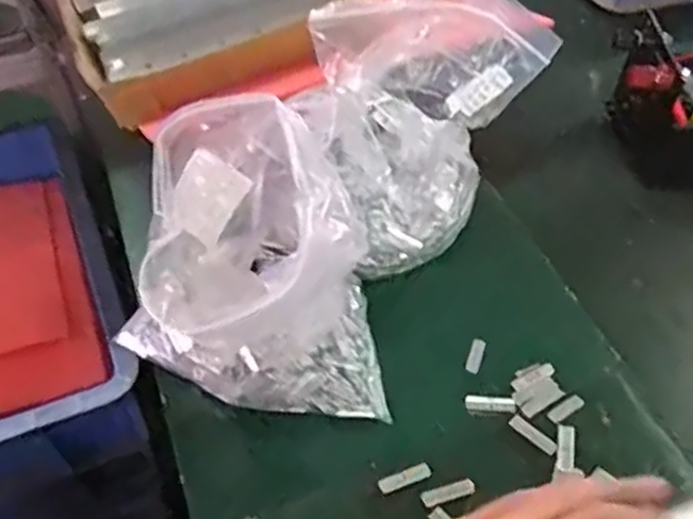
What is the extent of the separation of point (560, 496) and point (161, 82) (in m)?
0.382

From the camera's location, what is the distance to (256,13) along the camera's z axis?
1.921 feet

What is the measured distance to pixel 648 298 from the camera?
1.965 feet

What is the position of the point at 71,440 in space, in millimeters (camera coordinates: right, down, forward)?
(-251, 166, 647)

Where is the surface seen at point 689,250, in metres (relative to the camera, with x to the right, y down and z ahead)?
(0.282, -0.007, 0.584)

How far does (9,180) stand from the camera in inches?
34.42

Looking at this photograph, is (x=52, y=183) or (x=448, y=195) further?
(x=52, y=183)

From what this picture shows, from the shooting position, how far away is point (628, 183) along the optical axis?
1.892 feet

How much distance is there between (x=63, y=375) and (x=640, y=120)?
591 millimetres

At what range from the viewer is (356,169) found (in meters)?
0.445

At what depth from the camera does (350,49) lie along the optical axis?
1.374 feet

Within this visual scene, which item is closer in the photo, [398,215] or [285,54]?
[398,215]

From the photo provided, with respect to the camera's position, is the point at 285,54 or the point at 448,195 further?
the point at 285,54

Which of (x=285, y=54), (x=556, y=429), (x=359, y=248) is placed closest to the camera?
(x=359, y=248)

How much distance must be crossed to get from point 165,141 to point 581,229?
0.361m

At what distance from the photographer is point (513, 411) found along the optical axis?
1.437ft

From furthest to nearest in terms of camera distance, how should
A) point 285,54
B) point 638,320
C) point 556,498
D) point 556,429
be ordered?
point 638,320
point 285,54
point 556,429
point 556,498

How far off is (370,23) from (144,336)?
0.245m

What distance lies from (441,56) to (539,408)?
8.93 inches

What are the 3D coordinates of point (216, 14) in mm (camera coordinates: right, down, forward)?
(-106, -201, 580)

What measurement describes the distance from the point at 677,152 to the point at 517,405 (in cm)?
26.5

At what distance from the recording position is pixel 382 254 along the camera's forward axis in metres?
0.455

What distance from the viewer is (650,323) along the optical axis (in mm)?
602
